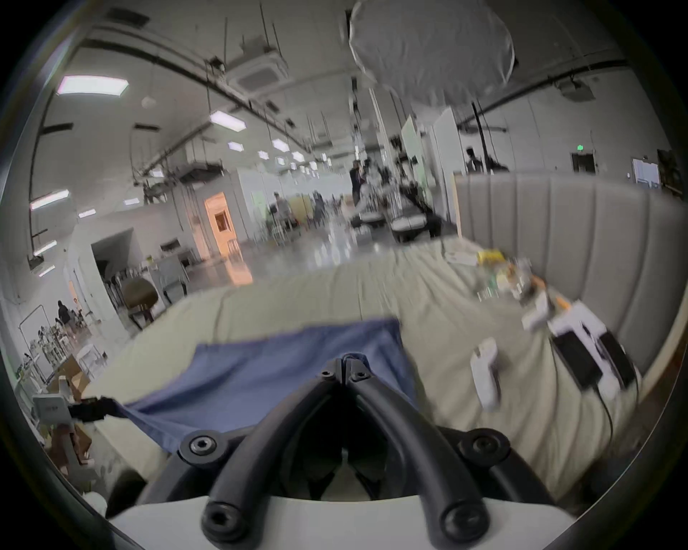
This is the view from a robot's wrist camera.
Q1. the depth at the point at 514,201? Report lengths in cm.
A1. 50.4 cm, roughly.

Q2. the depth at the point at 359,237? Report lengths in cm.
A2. 352.8 cm, roughly.

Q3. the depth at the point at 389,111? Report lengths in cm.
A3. 470.3 cm, roughly.

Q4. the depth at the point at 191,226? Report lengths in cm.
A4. 631.9 cm, roughly.

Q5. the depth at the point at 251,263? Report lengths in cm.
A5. 432.7 cm, roughly.

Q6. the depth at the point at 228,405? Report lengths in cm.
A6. 35.1 cm, roughly.

